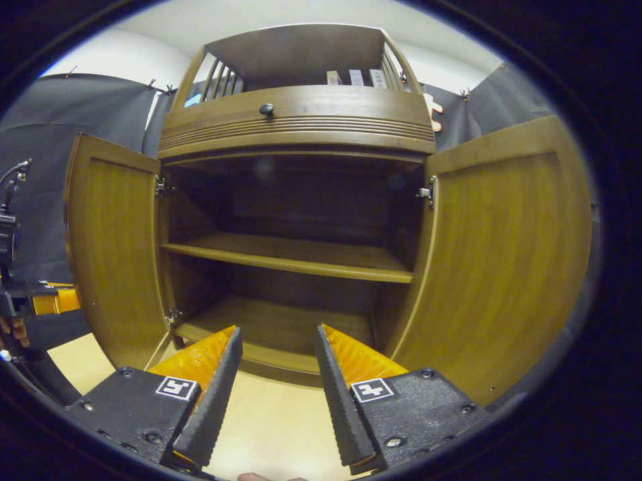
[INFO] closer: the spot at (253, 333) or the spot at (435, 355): spot at (435, 355)
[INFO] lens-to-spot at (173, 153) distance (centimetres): 31.3
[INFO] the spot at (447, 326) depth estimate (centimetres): 21.7
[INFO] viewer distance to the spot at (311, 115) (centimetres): 29.1
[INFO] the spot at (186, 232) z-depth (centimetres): 44.9
